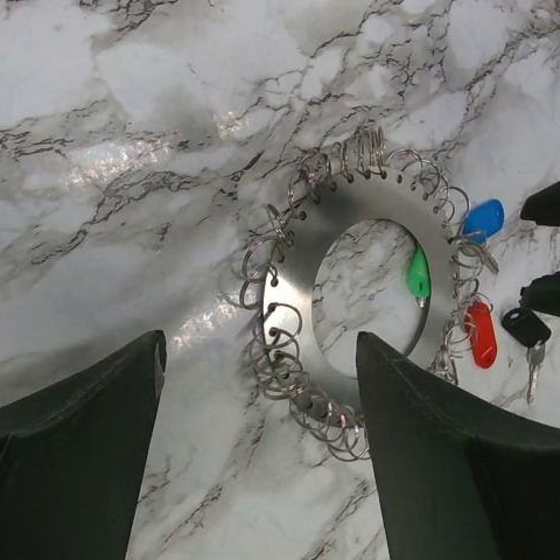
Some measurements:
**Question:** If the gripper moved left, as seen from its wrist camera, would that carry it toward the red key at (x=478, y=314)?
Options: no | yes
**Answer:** no

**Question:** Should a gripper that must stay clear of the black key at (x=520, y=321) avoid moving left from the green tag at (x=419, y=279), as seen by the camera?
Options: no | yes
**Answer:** no

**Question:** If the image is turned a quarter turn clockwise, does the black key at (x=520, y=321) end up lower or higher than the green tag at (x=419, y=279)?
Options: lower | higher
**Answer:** lower

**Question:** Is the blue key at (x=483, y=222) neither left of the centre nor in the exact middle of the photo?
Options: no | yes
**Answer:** yes

